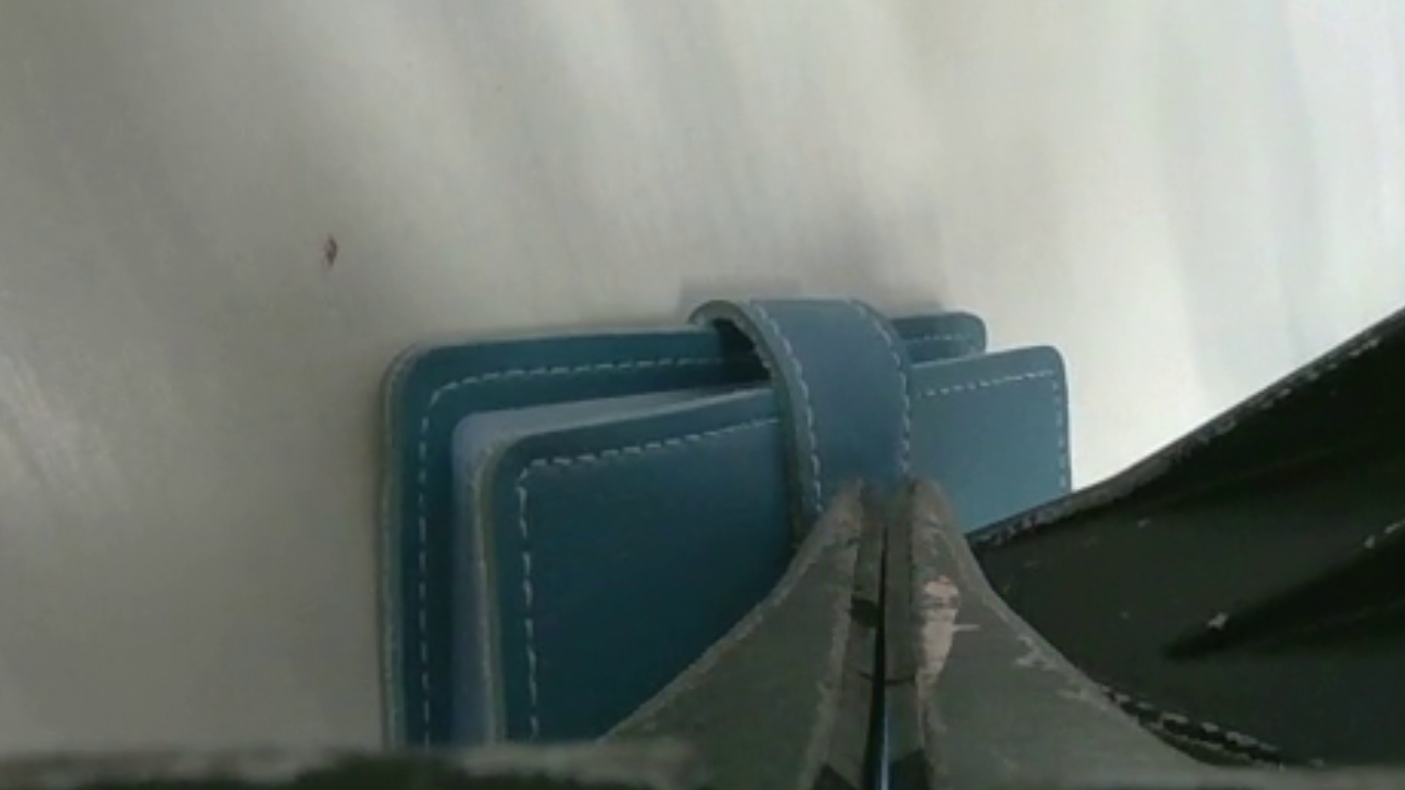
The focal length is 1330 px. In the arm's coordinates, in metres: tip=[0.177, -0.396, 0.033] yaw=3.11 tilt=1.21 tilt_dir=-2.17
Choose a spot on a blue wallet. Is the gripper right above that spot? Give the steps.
Blue wallet: pixel (616, 463)
Going straight down, the gripper lands at: (885, 512)
Error right in the picture ≈ -0.031 m
Error up in the picture ≈ 0.006 m
Picture right, in the arm's axes = (cos(yaw), sin(yaw)) = (cos(3.11), sin(3.11)) = (-1.000, 0.032)
Picture up, in the arm's axes = (-sin(yaw), cos(yaw)) = (-0.032, -1.000)
Move = error right * picture right + error up * picture up = -0.031 * (-1.000, 0.032) + 0.006 * (-0.032, -1.000) = (0.031, -0.007) m
Target = tip + move = (0.177, -0.396) + (0.031, -0.007) = (0.208, -0.403) m
Length of the move = sqrt(0.031^2 + (-0.007)^2) = 0.032 m
Lined up (within 0.02 m)? 0.032 >= 0.02, so no
